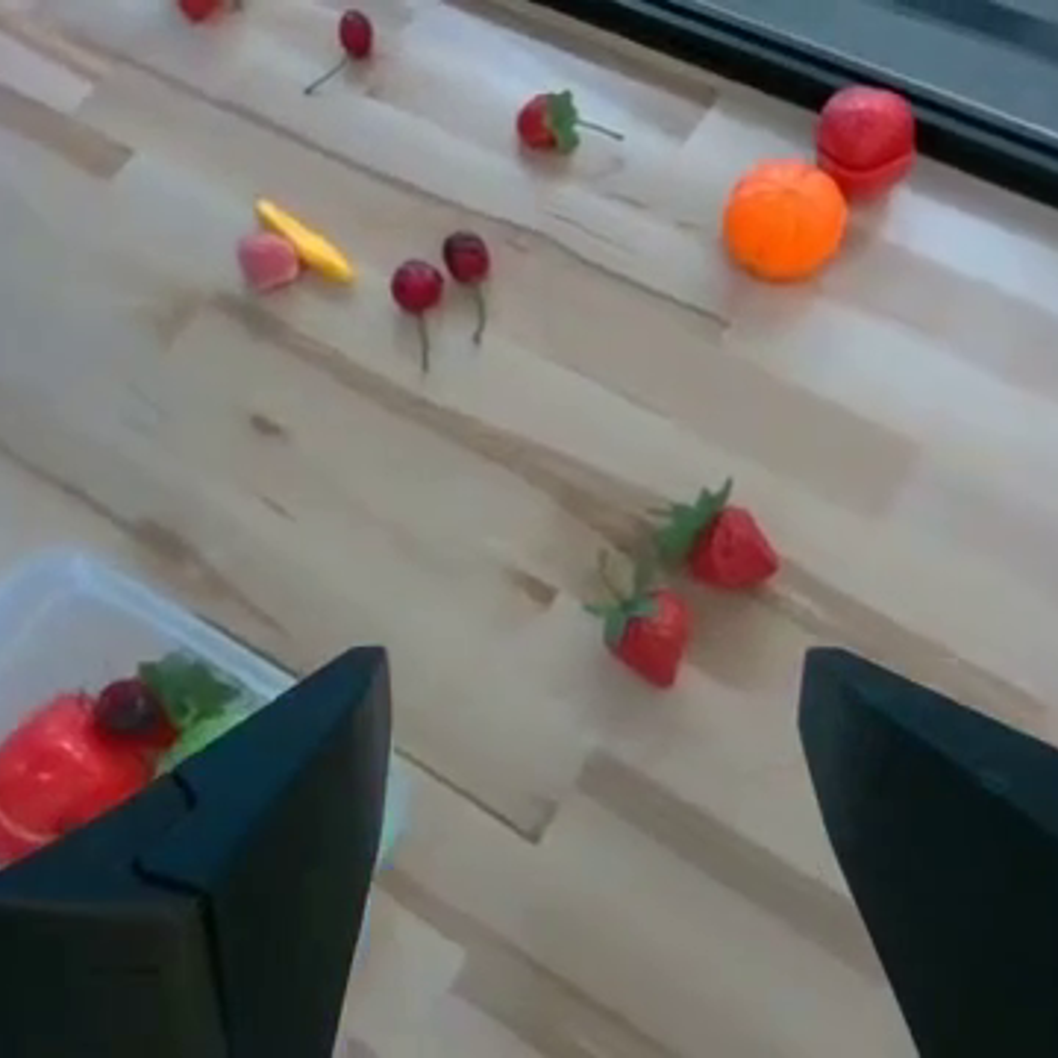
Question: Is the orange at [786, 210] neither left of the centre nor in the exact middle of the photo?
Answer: Yes

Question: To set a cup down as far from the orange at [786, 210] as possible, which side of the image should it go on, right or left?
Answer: Left

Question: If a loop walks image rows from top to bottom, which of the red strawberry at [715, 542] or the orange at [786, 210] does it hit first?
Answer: The orange

